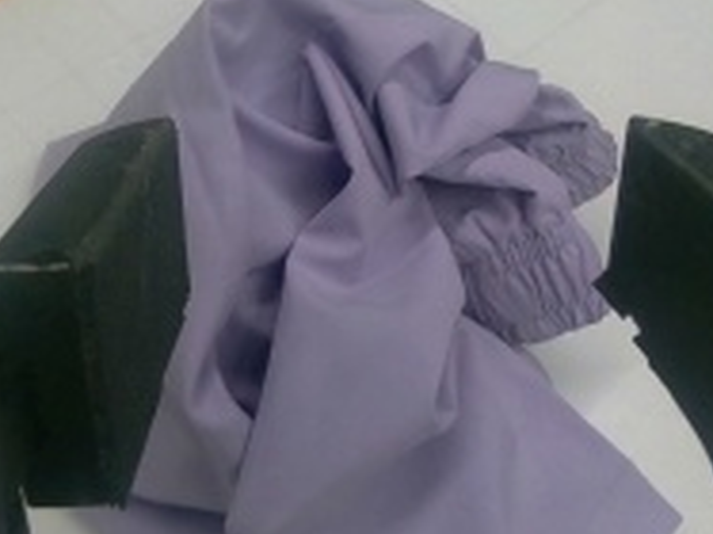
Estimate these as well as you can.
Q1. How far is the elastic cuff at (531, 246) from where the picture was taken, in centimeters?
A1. 23.1 centimeters.

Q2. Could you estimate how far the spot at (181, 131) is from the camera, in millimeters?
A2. 200 millimeters.

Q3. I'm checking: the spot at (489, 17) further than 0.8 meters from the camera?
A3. No.

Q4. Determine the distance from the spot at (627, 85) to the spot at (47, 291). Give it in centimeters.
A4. 32.1 centimeters.

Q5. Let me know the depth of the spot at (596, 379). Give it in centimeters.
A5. 27.8 centimeters.

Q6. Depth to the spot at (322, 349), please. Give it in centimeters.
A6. 19.9 centimeters.

